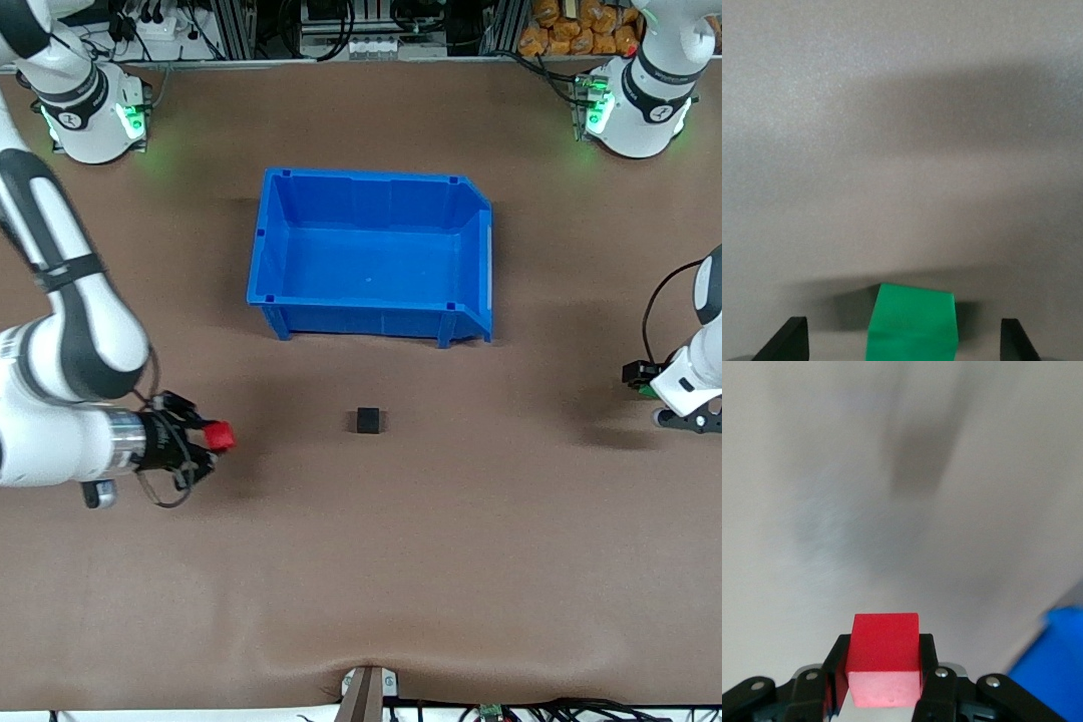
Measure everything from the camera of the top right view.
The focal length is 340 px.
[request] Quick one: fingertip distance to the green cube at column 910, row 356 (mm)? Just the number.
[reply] 38
